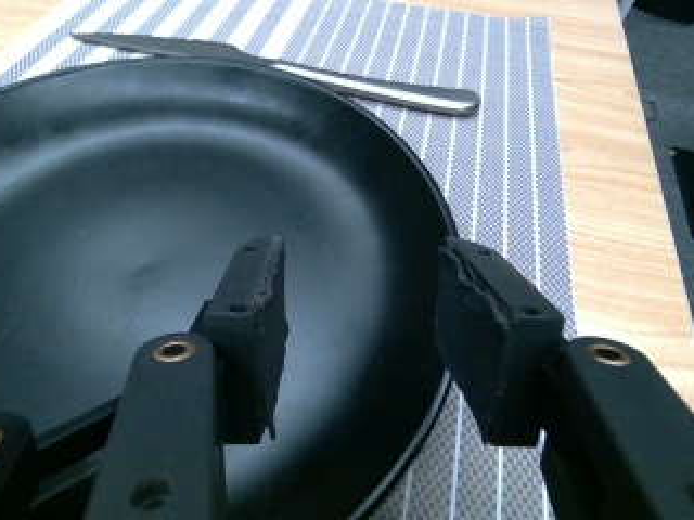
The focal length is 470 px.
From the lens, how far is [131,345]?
148mm

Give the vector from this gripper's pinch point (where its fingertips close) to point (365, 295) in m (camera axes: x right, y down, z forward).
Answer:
(0.003, 0.005, 0.042)

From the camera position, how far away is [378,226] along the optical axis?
0.558ft

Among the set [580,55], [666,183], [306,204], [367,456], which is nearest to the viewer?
[367,456]

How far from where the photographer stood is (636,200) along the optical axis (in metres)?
0.21

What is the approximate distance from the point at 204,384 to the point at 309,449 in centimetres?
7.6

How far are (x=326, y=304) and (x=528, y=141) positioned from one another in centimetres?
14.2

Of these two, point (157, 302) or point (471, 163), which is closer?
point (157, 302)

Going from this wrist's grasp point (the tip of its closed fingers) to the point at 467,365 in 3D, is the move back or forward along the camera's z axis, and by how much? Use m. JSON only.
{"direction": "back", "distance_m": 0.027}

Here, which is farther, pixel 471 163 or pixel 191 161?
pixel 471 163

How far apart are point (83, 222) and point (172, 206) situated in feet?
0.11

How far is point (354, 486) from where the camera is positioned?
4.41 inches

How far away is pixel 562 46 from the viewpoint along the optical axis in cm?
29.2

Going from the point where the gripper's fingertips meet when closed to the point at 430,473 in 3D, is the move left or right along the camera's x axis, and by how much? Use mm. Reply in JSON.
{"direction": "right", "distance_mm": 21}

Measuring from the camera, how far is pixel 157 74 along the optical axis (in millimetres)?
204

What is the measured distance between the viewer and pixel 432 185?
16.8 cm

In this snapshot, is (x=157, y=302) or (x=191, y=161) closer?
(x=157, y=302)

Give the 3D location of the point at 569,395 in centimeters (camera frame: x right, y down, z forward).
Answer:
(3.0, 1.9, 6.6)

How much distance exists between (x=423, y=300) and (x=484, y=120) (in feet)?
0.44

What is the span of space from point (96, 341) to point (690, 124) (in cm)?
164.2

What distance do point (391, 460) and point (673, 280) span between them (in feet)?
0.47

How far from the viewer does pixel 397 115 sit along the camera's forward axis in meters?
0.24

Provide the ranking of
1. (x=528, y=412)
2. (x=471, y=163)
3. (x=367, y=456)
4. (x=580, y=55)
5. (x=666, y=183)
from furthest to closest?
1. (x=666, y=183)
2. (x=580, y=55)
3. (x=471, y=163)
4. (x=367, y=456)
5. (x=528, y=412)

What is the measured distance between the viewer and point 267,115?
20.1cm

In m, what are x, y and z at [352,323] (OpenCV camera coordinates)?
(0.002, 0.021, 0.152)

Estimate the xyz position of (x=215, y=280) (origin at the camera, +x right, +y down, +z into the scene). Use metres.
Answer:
(-0.047, 0.007, 0.165)

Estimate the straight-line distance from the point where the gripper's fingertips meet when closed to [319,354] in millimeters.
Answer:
42
